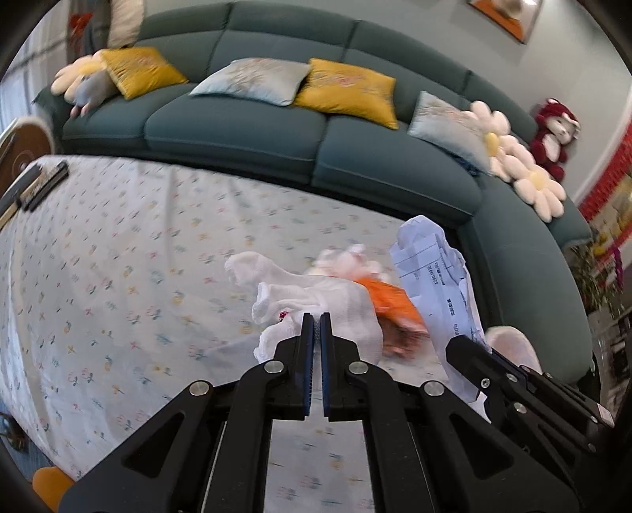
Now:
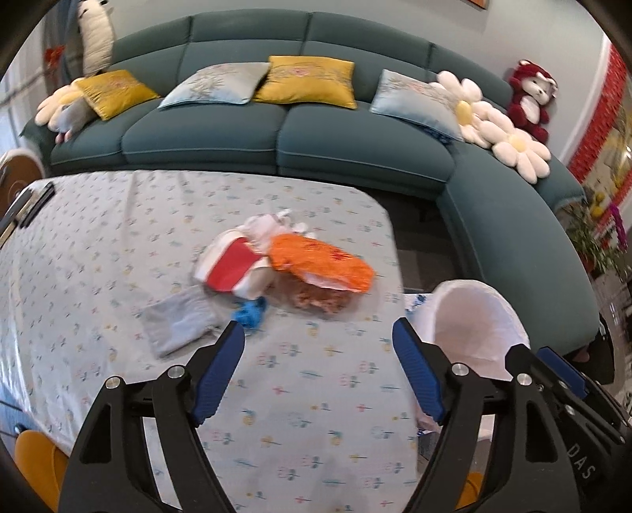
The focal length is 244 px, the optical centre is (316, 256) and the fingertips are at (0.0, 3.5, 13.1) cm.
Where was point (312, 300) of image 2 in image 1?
[395, 347]
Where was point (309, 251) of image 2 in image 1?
[397, 296]
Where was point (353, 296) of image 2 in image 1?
[423, 340]
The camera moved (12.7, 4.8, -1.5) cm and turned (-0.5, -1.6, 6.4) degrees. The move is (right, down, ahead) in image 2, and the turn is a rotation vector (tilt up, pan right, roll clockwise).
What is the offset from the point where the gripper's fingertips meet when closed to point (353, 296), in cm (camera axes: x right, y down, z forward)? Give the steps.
Match in image 1: (423, 340)
Lens distortion: too large to triangulate
Depth ≈ 32.9 cm
Right of the camera ≈ 5.0 cm
Down from the camera ≈ 5.6 cm
From the fingertips = (right, down, depth) − fingertips = (5.0, 5.6, 32.9) − (0.0, 3.5, 13.1) = (5.0, 2.1, 19.8) cm
Would closing now pinch that exact spot? no
